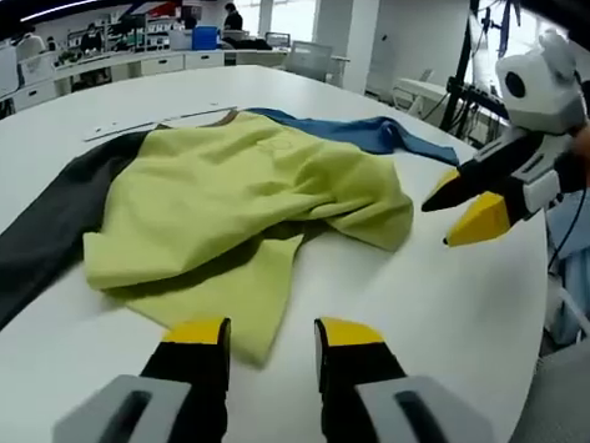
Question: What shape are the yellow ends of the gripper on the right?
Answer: Tapered and pointed

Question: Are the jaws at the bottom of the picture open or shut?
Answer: They are open, with a clear gap between them.

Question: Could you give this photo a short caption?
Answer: Two robot grippers hover around a crumpled yellow-green garment on a white table.

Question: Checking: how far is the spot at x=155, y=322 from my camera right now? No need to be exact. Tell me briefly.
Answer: It's about 13 cm away.

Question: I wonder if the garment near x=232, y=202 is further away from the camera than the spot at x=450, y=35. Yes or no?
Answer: No.

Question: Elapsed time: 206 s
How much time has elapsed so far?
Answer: 206 seconds have elapsed.

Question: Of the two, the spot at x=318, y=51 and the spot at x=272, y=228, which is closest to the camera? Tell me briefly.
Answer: the spot at x=272, y=228

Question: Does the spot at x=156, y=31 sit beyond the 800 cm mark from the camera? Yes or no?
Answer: No.

